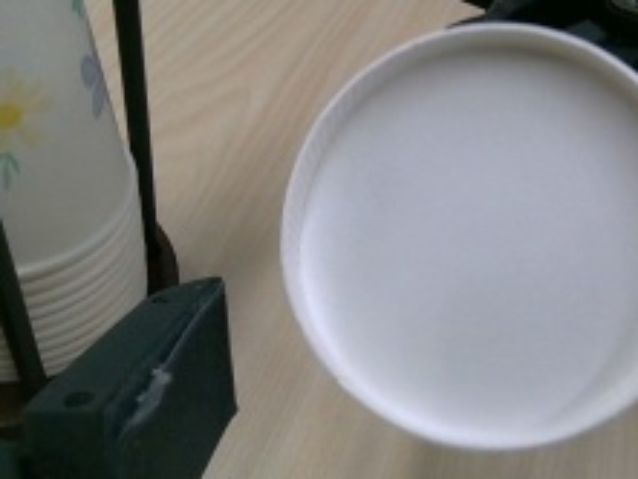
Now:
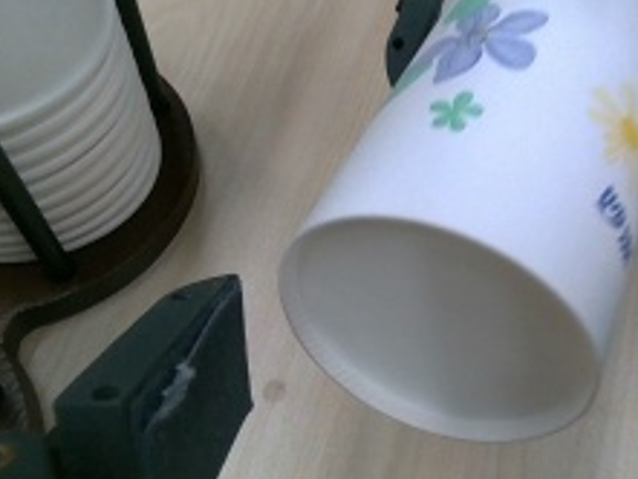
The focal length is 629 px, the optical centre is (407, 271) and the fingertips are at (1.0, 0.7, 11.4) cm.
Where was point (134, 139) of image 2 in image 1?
[128, 286]
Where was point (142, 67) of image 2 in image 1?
[146, 223]
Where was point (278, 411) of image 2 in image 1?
out of view
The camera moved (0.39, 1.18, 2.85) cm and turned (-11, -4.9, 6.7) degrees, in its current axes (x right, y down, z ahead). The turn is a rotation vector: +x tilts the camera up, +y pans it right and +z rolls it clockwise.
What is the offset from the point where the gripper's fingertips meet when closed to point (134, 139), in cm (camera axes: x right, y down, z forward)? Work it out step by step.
Match in image 1: (128, 286)
Lens distortion: small
Without the rotation = (128, 286) rotated by (11, 4.9, -6.7) degrees = (185, 195)
Shift in y = 195 - 139 = 56 px
Pixels from centre = 195 - 271 = -76 px
Depth = (focal length * move down - pixels from centre * move ahead) / shift = (629 * 1.18 - (-76) * 2.85) / 56 = (742.22 - (-216.6)) / 56 = 958.82 / 56 = 17.1 cm
Right of the camera = (x - centre x) * depth / focal length = (134 - 407) * 17.1 / 629 = -7.4 cm
Down from the camera = (y - centre y) * depth / focal length = (139 - 271) * 17.1 / 629 = -3.6 cm
Offset = (right, down, depth) - fingertips = (-7.4, -3.6, 17.1) - (1.0, 0.7, 11.4) = (-8.4, -4.3, 5.7) cm
Between the fingers? no
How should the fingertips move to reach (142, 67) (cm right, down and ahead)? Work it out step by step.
Match in image 1: (146, 223)
Lens distortion: small
Without the rotation = (146, 223) rotated by (11, 4.9, -6.7) degrees = (190, 130)
Shift in y = 130 - 67 = 63 px
Pixels from centre = 130 - 271 = -141 px
Depth = (focal length * move down - pixels from centre * move ahead) / shift = (629 * 1.18 - (-141) * 2.85) / 63 = (742.22 - (-401.85)) / 63 = 1144.07 / 63 = 18.2 cm
Right of the camera = (x - centre x) * depth / focal length = (142 - 407) * 18.2 / 629 = -7.7 cm
Down from the camera = (y - centre y) * depth / focal length = (67 - 271) * 18.2 / 629 = -5.9 cm
Offset = (right, down, depth) - fingertips = (-7.7, -5.9, 18.2) - (1.0, 0.7, 11.4) = (-8.7, -6.6, 6.8) cm
Between the fingers? no
